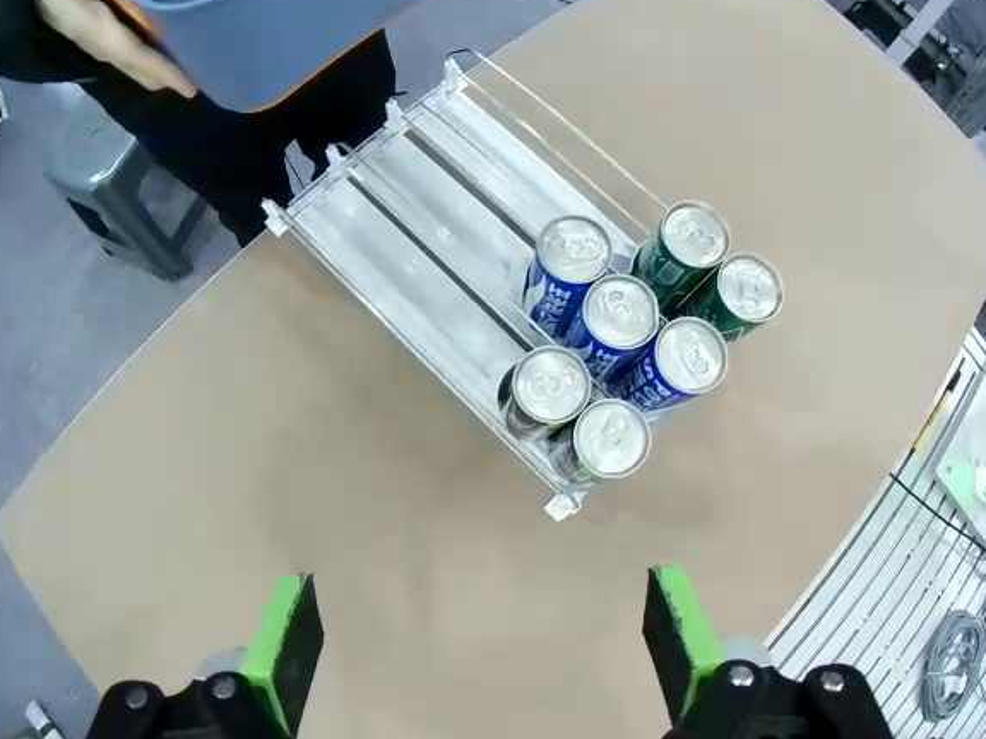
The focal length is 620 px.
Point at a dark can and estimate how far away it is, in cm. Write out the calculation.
Position in the image: (543, 394)
Edges: (523, 358), (562, 422)
Span in pixels = √((562 − 523)² + (422 − 358)²) = 75 px
Real span ≈ 4.9 cm
Distance from the camera = focal length × real span ÷ span in pixels = 620 × 4.9 ÷ 75 = 40.5 cm
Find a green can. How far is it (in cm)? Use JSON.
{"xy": [689, 243], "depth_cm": 40.4}
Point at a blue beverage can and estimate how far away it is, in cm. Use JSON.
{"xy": [683, 363], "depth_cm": 38.8}
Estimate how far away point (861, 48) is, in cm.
62.7
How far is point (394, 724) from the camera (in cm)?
46.8
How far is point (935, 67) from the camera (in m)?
1.718
